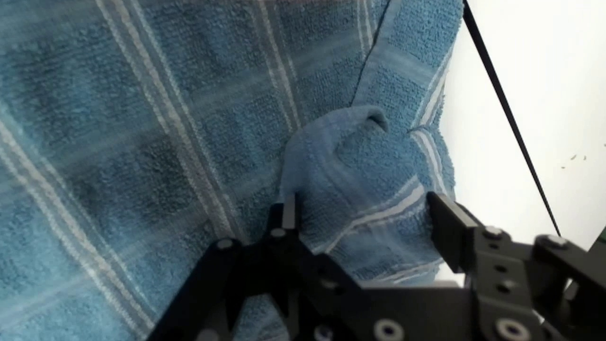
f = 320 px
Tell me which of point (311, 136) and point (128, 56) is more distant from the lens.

point (311, 136)

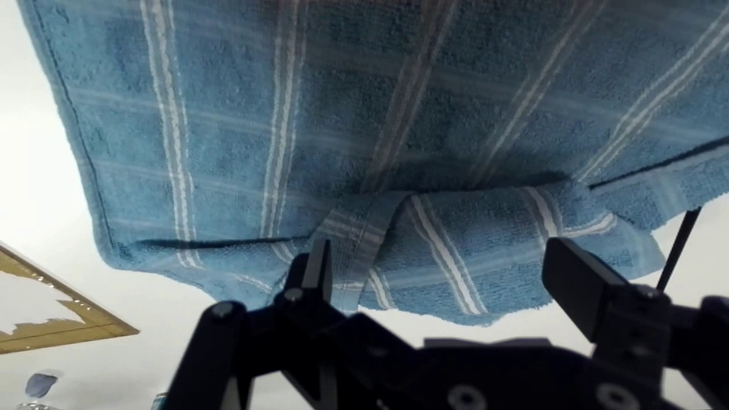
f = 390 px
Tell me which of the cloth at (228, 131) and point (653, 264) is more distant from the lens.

point (653, 264)

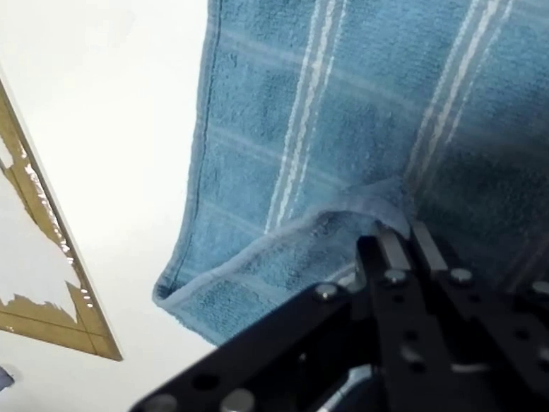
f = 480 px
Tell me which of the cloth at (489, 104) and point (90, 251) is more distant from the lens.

point (90, 251)

